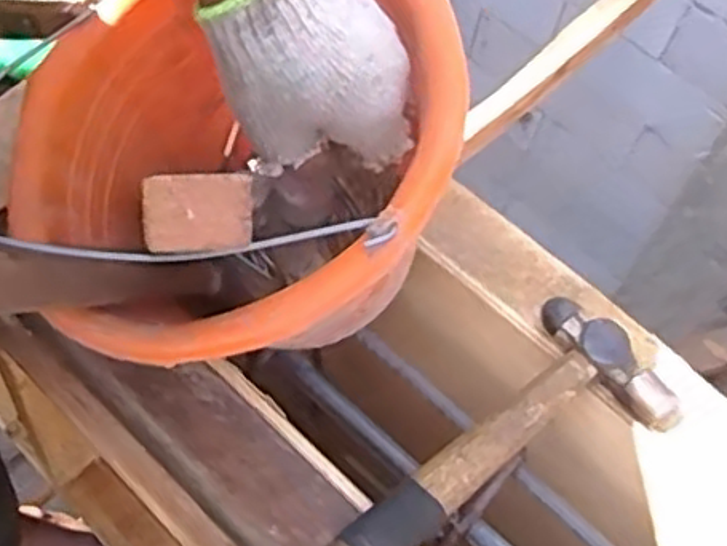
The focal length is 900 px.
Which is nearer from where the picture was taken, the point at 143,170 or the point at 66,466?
the point at 143,170

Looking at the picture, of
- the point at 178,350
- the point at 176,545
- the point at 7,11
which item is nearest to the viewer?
the point at 178,350

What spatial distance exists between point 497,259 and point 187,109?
0.231 metres

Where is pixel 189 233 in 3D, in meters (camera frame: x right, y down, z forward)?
(-0.068, -0.015, 0.349)

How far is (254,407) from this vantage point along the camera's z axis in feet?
1.738

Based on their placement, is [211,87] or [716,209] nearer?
[211,87]

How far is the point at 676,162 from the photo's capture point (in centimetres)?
259.0

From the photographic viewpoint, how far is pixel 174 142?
0.587 meters

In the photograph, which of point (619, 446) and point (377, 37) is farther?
point (619, 446)

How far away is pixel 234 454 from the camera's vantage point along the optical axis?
0.512 m

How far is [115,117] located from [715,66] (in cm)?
208.5

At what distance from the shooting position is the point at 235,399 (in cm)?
53.1

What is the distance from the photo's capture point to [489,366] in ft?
2.064

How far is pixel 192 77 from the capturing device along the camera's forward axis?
23.16 inches

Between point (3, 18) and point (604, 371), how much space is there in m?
0.510

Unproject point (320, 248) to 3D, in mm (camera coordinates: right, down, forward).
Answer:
(-27, -15, 548)

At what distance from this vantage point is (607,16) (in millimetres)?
1293

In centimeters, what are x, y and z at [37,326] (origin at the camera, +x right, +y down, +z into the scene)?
(-22.1, 3.6, 59.7)

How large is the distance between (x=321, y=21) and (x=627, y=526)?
0.405 meters

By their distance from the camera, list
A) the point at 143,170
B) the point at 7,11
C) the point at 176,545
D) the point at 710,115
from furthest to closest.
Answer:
the point at 710,115 > the point at 176,545 > the point at 7,11 > the point at 143,170

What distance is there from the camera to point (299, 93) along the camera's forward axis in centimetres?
43.8

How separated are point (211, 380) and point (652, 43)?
216.5 centimetres

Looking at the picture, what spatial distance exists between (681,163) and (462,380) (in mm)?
2105
